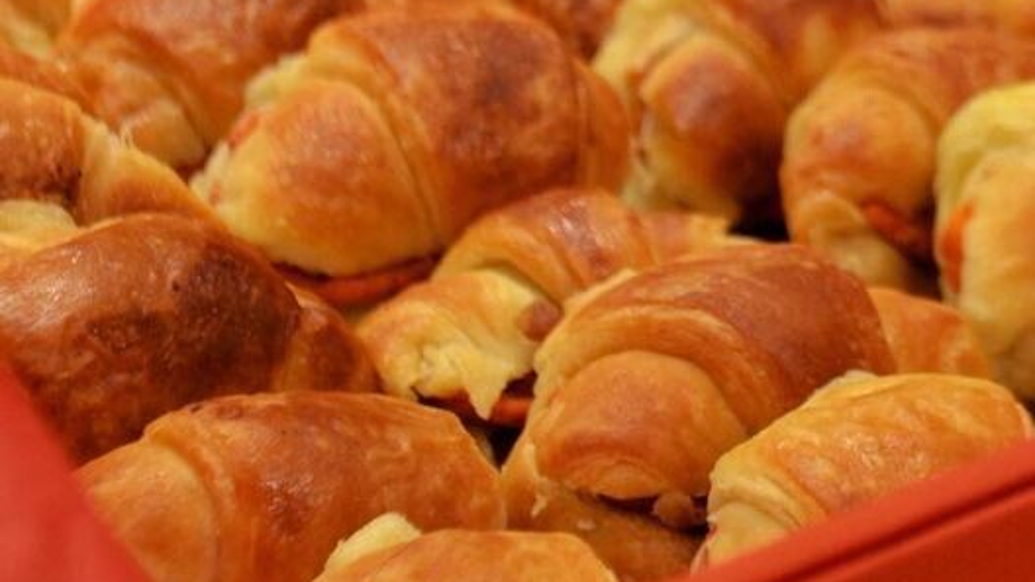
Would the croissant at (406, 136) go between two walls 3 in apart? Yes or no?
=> yes
